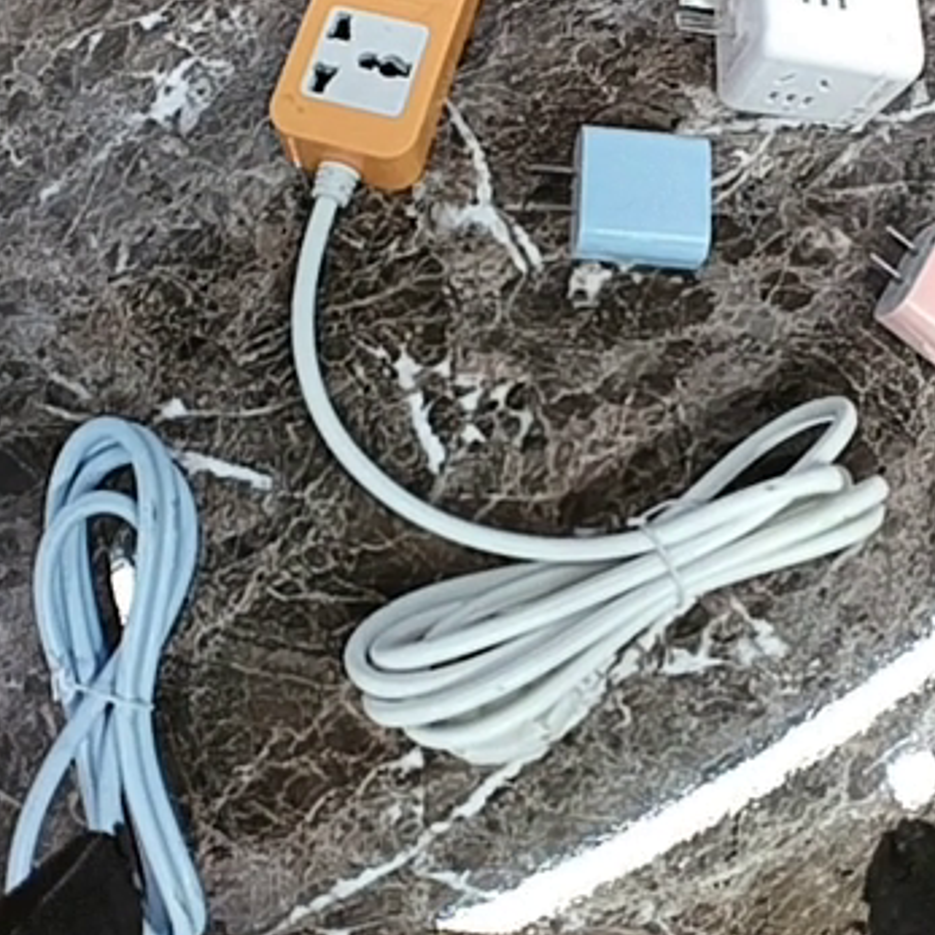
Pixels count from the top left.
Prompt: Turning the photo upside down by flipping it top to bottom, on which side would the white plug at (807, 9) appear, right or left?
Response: right

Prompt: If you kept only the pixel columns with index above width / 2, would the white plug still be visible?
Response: yes

